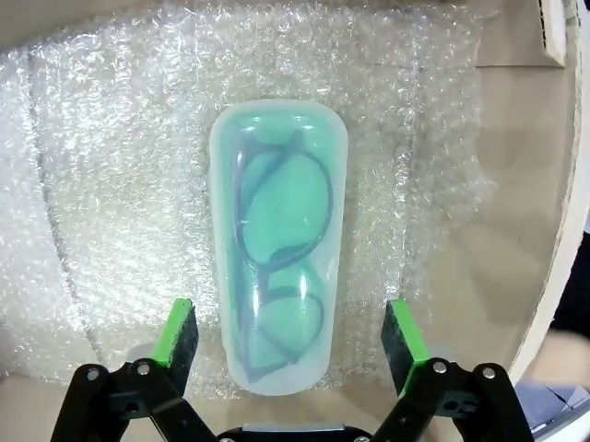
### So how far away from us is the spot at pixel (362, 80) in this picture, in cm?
15.6 cm

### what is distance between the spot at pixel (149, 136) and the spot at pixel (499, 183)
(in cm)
17.6 cm

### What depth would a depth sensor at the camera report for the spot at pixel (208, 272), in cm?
19.3 cm

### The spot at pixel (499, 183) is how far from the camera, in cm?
13.4 cm

